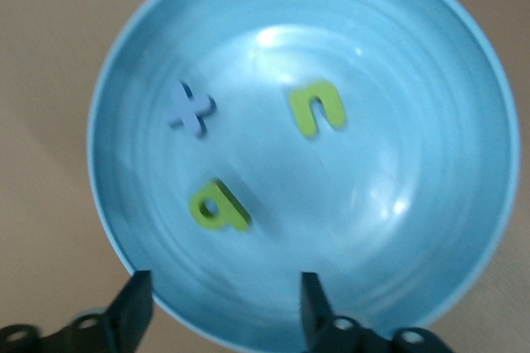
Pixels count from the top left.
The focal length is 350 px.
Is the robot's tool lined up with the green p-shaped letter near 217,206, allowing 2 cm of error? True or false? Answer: False
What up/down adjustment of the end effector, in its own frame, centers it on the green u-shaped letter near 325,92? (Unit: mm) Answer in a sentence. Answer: For the arm to point straight at the green u-shaped letter near 325,92, its up/down shift in the gripper's own frame is 97 mm up.
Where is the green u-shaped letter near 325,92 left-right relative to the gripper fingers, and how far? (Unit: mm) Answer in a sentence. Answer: The left/right gap between the gripper fingers and the green u-shaped letter near 325,92 measures 48 mm to the right.
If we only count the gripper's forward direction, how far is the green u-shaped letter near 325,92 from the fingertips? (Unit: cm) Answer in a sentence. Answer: Along where the gripper points, the separation between its tips and the green u-shaped letter near 325,92 is 1.7 cm.
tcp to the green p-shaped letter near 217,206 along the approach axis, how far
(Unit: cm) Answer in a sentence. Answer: Only counting the approach direction, the green p-shaped letter near 217,206 is forward of the fingertip plane by 3.8 cm.
